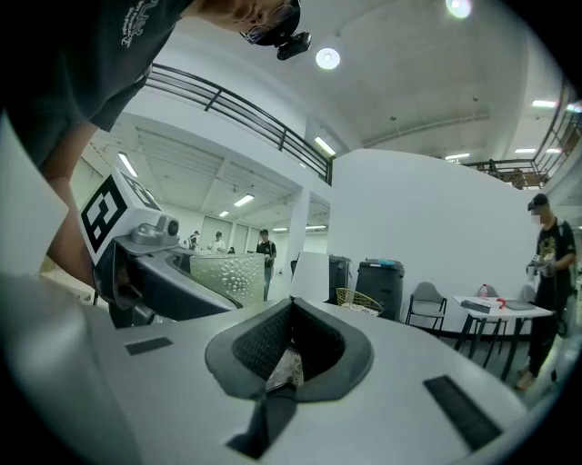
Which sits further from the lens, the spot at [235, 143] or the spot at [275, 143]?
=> Looks like the spot at [275, 143].
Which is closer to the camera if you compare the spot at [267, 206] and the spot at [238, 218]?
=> The spot at [267, 206].
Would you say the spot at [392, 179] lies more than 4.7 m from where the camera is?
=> no
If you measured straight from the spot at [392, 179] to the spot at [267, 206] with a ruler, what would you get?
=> About 3.53 m, straight-line.
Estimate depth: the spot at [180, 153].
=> I'd say 2.03 m.
